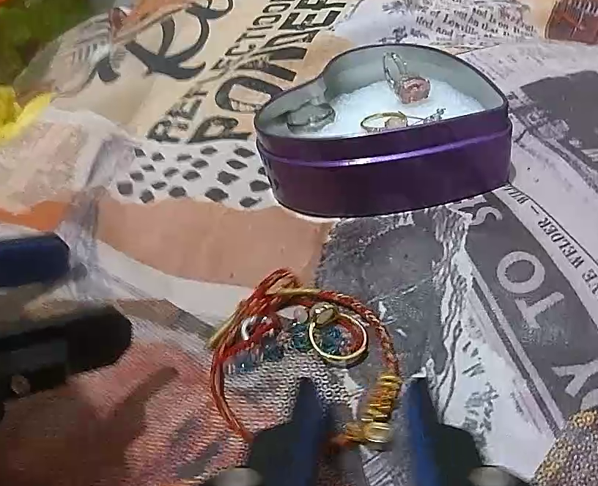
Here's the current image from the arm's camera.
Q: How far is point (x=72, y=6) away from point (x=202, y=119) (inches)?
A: 67.0 inches
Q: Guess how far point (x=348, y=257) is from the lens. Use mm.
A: 160 millimeters
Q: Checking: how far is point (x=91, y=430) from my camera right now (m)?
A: 0.128 meters
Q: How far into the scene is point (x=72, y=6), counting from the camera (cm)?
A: 145.3 centimeters
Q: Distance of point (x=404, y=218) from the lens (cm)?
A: 16.6 centimeters
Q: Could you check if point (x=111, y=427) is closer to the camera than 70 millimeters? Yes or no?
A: no
